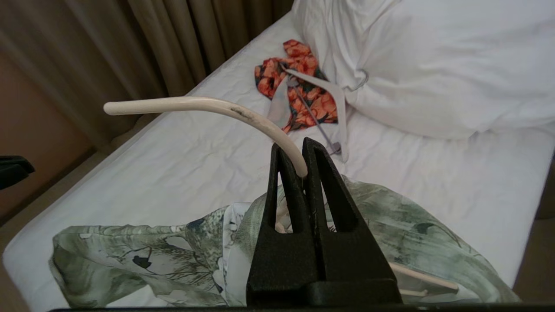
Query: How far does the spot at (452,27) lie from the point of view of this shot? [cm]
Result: 76.9 cm or so.
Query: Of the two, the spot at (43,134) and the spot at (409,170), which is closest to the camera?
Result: Going with the spot at (409,170).
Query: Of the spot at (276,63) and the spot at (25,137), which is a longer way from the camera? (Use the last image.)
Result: The spot at (25,137) is the more distant one.
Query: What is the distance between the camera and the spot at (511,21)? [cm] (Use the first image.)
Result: 74.7 cm, roughly.
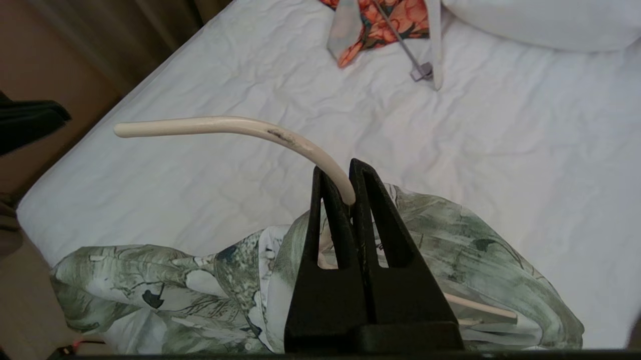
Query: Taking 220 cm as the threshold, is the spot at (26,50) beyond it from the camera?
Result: Nope.
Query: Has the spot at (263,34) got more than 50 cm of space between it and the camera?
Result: Yep.
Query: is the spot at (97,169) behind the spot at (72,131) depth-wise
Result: Nope.
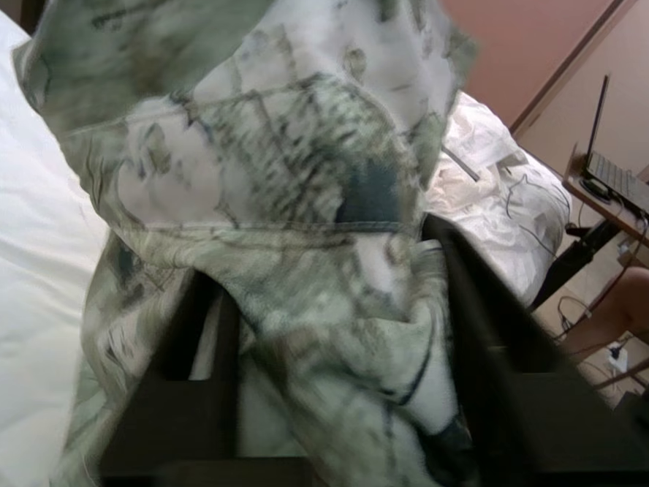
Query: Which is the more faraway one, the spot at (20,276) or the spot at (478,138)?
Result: The spot at (478,138) is the more distant one.
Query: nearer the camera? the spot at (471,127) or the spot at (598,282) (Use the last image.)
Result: The spot at (471,127) is nearer.
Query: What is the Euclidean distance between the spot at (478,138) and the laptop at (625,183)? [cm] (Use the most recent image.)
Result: Best guess: 39.0 cm.
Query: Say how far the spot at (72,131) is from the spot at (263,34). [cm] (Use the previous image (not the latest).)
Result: roughly 118.8 cm
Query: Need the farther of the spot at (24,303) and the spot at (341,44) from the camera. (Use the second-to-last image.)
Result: The spot at (24,303), it's more distant.
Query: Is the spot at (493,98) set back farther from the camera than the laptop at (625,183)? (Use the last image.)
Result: Yep.
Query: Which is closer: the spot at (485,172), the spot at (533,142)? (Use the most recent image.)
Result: Pretty sure it's the spot at (485,172).
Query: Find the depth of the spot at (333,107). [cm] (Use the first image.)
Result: The depth is 98.8 cm.
